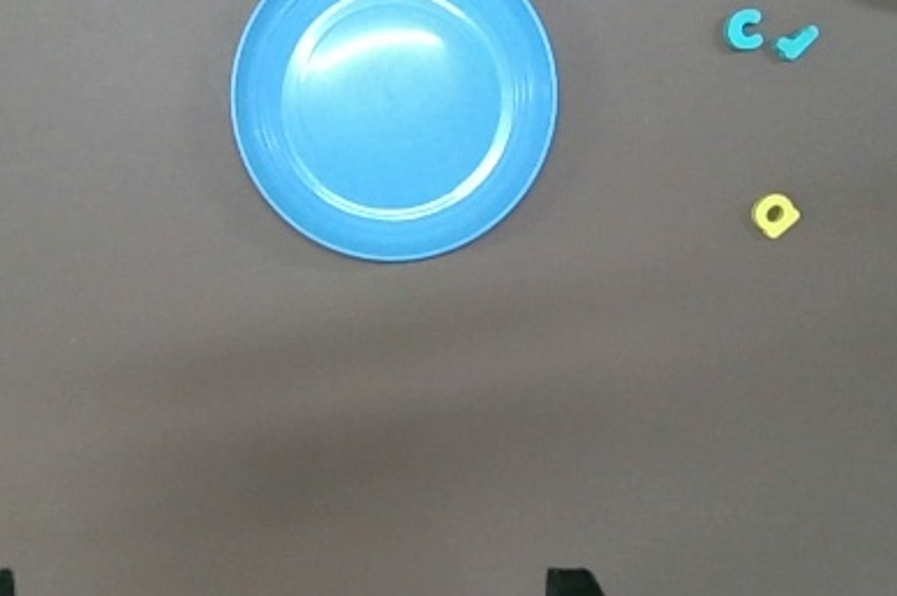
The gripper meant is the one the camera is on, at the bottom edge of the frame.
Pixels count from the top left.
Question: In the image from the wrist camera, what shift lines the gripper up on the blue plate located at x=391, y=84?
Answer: Adjust 1.6 inches to the right and 5.1 inches up.

